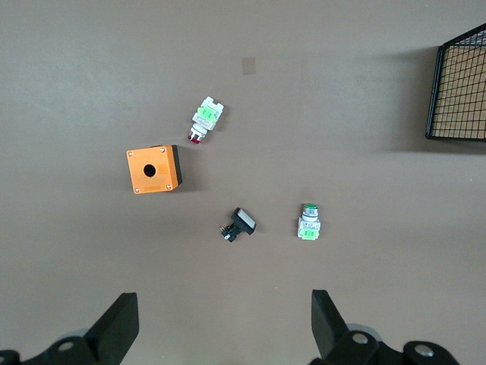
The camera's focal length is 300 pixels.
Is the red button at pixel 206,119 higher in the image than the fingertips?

yes

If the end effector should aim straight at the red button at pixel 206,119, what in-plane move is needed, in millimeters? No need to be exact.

58 to the left; 148 up

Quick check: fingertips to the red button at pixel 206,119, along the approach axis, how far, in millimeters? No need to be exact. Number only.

370

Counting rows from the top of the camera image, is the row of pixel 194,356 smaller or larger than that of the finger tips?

larger

